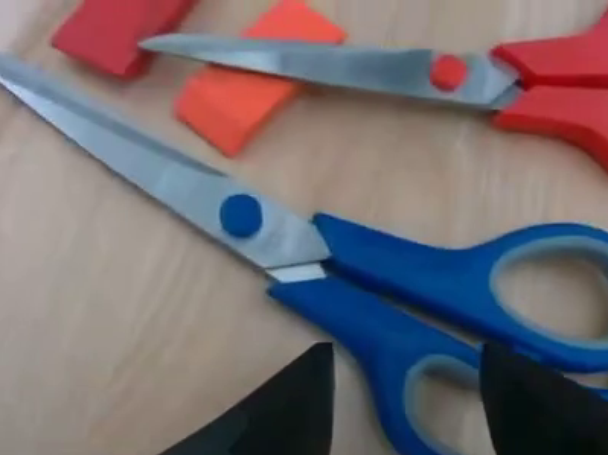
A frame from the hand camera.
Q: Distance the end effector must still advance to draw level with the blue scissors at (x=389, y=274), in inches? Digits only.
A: 0.6
